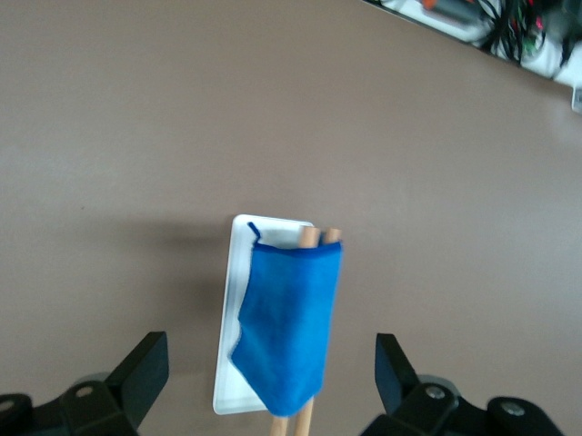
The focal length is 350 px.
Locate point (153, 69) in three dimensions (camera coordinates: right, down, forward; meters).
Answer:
(-0.152, -0.165, 0.379)

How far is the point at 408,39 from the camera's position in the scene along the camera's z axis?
0.517 meters

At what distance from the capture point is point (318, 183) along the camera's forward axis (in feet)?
1.523

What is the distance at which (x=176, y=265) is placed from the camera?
1.301 ft

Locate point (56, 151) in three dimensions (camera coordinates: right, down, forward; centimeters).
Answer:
(-23.5, -7.0, 34.7)

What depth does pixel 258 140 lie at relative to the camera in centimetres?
42.9

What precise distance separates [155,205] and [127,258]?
0.064 metres

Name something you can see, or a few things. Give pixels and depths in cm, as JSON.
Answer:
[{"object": "rods", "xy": [309, 237], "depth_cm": 31.4}, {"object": "towel", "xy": [291, 331], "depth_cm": 31.2}]

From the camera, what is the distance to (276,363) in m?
0.320

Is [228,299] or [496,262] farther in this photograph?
[496,262]

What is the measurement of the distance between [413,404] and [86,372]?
14.90 inches

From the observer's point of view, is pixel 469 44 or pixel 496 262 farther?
pixel 496 262

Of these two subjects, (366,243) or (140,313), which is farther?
(366,243)

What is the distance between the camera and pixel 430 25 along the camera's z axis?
0.530 metres

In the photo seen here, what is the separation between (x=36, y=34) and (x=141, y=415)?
379mm

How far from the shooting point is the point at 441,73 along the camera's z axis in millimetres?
544

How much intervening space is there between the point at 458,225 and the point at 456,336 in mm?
183

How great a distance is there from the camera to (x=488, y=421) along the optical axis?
0.096 meters
